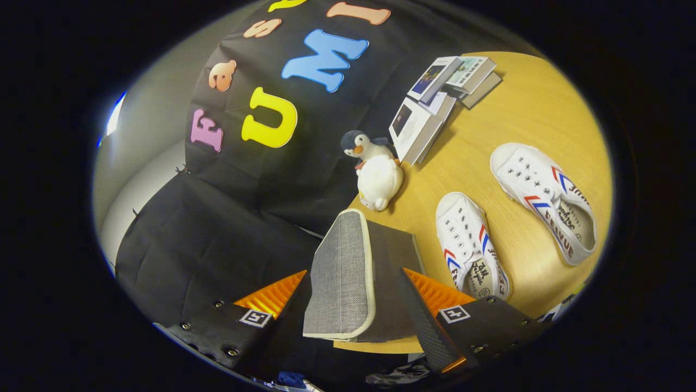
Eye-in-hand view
Is the camera closer to the spot at pixel (447,148) than to the spot at pixel (315,128)? Reply YES or NO.
Answer:
YES
Tell me how far it is between the spot at pixel (242,288) and the penguin plush at (376,150). Report lengths in cm. Say it as you would aloud.
Answer:
ninety-four centimetres
Say the depth of the penguin plush at (376,150). Report lengths in cm. Say it as you would aloud.
Answer:
fifty-eight centimetres
Figure out whether the spot at pixel (474,105) or the spot at pixel (242,288) is nearer the camera.
Answer:
the spot at pixel (474,105)
distance from camera to the spot at pixel (211,227)? Report lengths in cm. Say it as you would aloud.
Answer:
seventy-eight centimetres
Distance of the spot at pixel (203,197) from the lens? Report lengths in cm. Say it as you would aloud.
Answer:
eighty-six centimetres
Compute the depth of the spot at pixel (395,192) in camera coordinates. Report lengths in cm. Say it as you would aloud.
Answer:
fifty-one centimetres
